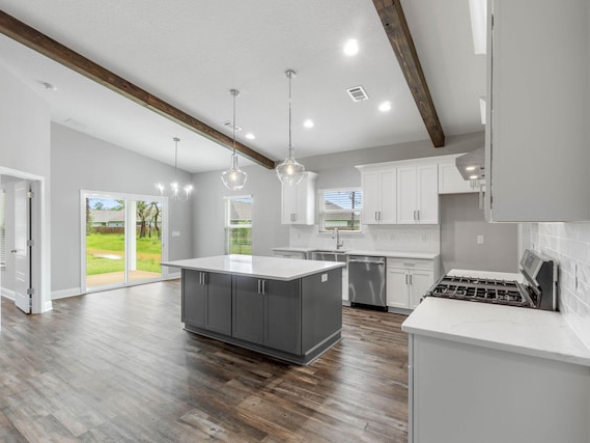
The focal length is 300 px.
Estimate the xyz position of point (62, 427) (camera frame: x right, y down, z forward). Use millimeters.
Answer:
(-1596, 1420, 2123)

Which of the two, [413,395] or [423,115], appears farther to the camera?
[423,115]

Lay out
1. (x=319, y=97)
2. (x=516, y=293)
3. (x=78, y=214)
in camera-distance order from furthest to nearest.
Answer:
1. (x=78, y=214)
2. (x=319, y=97)
3. (x=516, y=293)

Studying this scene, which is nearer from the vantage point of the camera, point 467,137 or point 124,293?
point 467,137

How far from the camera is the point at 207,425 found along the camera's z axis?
212 cm

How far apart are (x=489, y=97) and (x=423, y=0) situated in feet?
6.02

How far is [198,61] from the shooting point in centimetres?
356

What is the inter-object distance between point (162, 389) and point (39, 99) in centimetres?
489

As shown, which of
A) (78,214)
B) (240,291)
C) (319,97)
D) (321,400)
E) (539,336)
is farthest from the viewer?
(78,214)

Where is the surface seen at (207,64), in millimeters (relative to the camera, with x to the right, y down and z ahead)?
(-1021, -1841, 3597)

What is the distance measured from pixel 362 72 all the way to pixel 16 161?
15.7 ft

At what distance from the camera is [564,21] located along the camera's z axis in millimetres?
1103

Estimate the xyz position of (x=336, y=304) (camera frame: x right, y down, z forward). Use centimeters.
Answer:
(49, 98, 358)

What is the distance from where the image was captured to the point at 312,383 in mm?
2659

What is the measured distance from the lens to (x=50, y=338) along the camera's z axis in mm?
3774

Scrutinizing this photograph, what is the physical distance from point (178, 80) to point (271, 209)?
11.4ft

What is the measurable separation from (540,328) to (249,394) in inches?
82.0

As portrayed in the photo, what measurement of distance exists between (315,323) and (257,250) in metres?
4.15

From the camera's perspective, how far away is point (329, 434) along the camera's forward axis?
2.01 meters

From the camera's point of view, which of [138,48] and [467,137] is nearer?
[138,48]

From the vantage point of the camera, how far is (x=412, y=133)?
4.85m

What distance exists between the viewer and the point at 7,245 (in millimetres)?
5594

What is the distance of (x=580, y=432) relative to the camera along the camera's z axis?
112 cm
